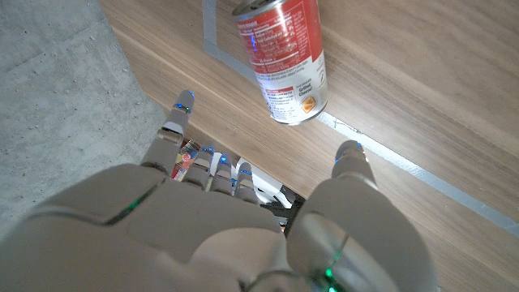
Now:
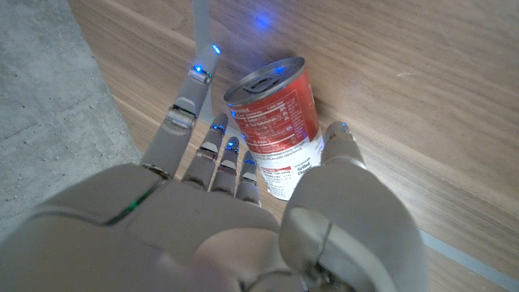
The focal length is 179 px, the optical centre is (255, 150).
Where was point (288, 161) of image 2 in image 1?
[291, 80]
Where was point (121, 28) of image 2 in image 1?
out of view
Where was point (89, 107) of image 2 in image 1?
[89, 38]
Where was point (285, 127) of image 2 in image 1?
[290, 44]
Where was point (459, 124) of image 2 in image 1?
[454, 45]
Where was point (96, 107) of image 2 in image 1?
[95, 39]
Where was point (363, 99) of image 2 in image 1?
[368, 20]
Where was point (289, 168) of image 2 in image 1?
[292, 88]
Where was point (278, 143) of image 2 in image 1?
[283, 61]
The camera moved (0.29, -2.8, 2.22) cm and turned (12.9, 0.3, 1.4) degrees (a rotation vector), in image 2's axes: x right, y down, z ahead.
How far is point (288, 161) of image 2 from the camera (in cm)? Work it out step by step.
Same point in image 1: (291, 80)
Lens distortion: small, but non-square pixels can throw off triangulation
Estimated depth ≈ 14.1 cm
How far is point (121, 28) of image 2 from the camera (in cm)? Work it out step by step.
Same point in image 1: out of view, so can't triangulate
Estimated depth ≈ 23.1 cm
